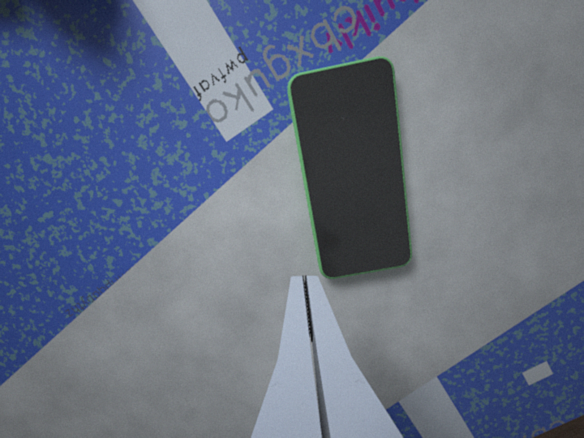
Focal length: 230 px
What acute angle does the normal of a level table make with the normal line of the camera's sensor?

11°

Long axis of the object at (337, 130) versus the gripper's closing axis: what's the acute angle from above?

80°

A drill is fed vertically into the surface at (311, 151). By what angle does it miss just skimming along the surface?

90°

